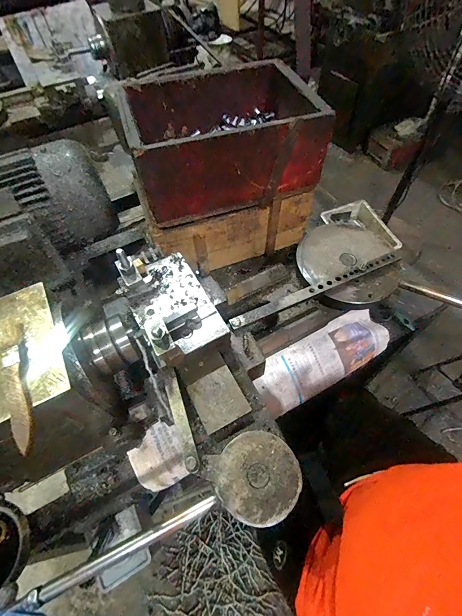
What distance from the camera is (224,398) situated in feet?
1.43

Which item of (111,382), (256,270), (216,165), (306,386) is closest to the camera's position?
(111,382)

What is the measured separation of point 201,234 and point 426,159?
2.12 m

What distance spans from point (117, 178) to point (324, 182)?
158.3 centimetres

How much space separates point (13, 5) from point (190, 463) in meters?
2.76

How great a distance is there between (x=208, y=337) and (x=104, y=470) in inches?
12.77

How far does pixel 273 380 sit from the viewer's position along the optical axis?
23.02 inches

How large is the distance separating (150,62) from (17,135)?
0.49 metres

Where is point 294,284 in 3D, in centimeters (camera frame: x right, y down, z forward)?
(12.4, -4.6, 60.3)

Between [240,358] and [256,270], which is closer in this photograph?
[240,358]

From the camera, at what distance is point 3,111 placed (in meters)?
1.00

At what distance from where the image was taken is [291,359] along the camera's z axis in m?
0.60

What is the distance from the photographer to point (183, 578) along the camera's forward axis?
1.00 meters

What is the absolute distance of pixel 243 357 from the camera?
48.6 cm

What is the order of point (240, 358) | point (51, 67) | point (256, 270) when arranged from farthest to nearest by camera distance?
point (51, 67)
point (256, 270)
point (240, 358)

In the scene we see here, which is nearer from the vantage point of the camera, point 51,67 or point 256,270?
point 256,270

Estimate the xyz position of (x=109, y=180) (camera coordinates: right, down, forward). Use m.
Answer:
(-0.392, -0.414, 1.007)

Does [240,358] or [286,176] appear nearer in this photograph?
[240,358]

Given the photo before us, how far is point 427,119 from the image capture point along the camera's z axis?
214.5 cm

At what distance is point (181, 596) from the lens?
0.98 meters

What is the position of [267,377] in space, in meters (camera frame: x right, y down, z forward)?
(0.068, 0.131, 0.583)

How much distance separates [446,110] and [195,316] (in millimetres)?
2669

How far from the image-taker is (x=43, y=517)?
19.90 inches
